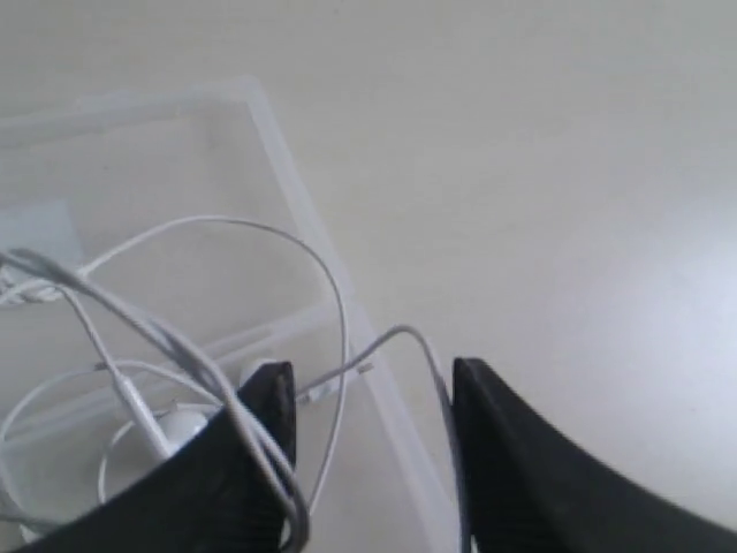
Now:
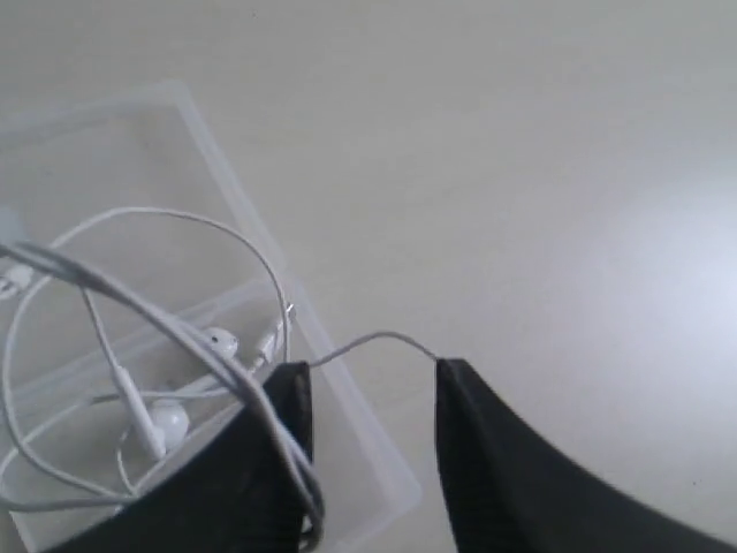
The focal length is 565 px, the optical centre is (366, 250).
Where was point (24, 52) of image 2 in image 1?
[91, 35]
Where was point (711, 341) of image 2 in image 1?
out of view
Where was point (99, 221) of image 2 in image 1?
[159, 228]
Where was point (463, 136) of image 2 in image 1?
[548, 159]
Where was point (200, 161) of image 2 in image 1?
[269, 169]
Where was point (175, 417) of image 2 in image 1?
hidden
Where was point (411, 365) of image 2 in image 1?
hidden
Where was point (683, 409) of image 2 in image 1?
out of view
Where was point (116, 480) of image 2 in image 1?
hidden
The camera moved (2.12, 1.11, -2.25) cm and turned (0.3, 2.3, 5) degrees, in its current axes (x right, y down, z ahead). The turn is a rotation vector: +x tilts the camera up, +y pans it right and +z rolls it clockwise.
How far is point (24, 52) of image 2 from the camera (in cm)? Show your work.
Match in image 1: (91, 35)
Lens distortion: small
With the camera's turn undone = (91, 35) rotated by (-0.3, -2.3, -5) degrees = (45, 60)
Parallax in x = 45 − 24 = 21 px
Pixels from centre = 45 − 366 = -321 px
Depth = (focal length × move right − pixels from centre × move ahead) ÷ parallax = (565 × 2.12 − (-321) × (-2.25)) ÷ 21 = (1197.8 − 722.25) ÷ 21 = 475.55 ÷ 21 = 22.6 cm
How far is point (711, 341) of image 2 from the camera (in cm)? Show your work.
Match in image 1: out of view, so can't triangulate
Depth ≈ 30.0 cm
